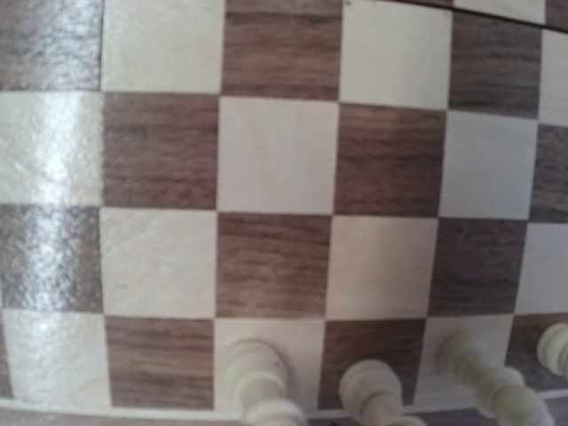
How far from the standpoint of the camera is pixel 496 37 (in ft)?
0.383

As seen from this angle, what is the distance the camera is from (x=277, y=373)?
112 millimetres

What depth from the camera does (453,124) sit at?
0.392 feet

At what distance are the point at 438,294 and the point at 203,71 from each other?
3.55 inches

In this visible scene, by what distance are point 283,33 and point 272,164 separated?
0.034m

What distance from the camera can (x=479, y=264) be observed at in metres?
0.127

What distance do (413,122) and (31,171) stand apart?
0.337ft

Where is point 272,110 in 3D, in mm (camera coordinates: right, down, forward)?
(-2, -26, 114)

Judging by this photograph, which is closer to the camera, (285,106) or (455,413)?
(285,106)

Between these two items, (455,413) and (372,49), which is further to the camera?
(455,413)

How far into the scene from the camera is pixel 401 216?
0.122 metres

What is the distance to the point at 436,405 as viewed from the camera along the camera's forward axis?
0.439 ft

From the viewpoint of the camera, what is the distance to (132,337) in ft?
0.394

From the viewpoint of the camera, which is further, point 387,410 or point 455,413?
point 455,413

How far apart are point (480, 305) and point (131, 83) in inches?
4.63

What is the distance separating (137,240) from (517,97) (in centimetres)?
11.4

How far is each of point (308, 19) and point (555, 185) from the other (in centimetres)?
8.9

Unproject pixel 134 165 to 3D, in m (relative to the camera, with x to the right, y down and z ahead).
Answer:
(-0.037, -0.012, 0.113)

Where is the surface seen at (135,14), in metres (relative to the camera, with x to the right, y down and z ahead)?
(-0.037, -0.050, 0.107)

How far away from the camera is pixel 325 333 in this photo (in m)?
0.126

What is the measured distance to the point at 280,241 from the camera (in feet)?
0.393
